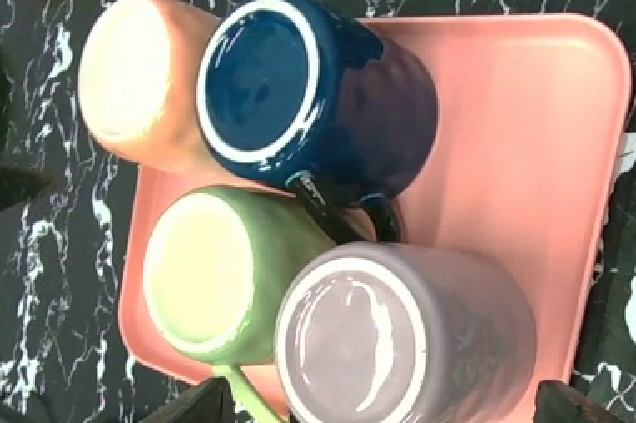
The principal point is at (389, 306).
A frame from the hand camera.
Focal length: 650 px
(1) Find the green handle in the camera frame (x right, y down, z forward) and report its coordinates in mm.
Solution: [-64, 44, 306]
